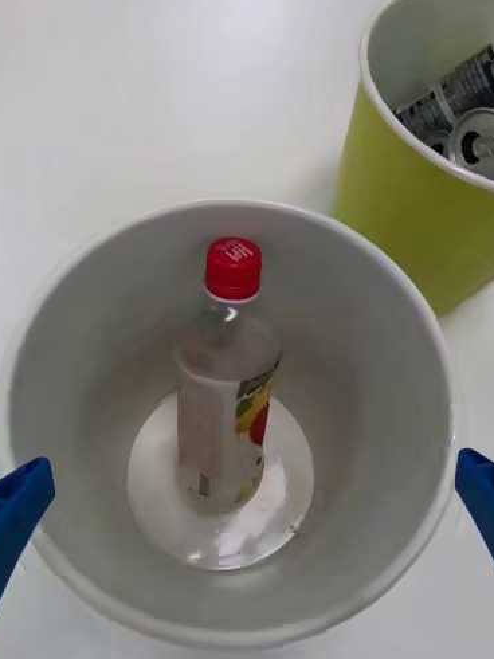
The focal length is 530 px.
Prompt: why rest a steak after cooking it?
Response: so it keeps its juices

Prompt: Between the spot at <35, 219> and the plastic bottle at <224, 392>, how far is it?
Response: about 32.3 cm

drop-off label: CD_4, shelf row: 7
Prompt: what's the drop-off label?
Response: CD_4

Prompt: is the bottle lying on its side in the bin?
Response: No, the bottle is standing upright.

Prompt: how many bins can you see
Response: two

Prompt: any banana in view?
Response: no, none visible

